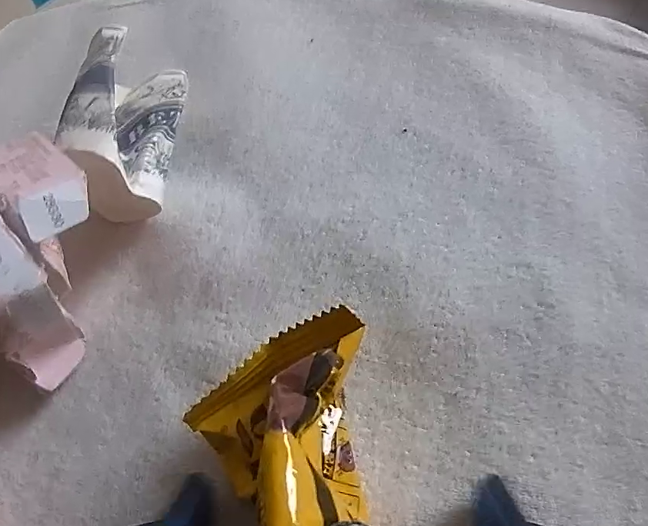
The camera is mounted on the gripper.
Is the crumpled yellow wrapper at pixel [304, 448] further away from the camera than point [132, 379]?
No.
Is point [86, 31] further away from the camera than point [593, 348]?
Yes.
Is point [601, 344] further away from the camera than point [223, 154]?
No.
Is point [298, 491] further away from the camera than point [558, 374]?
No.
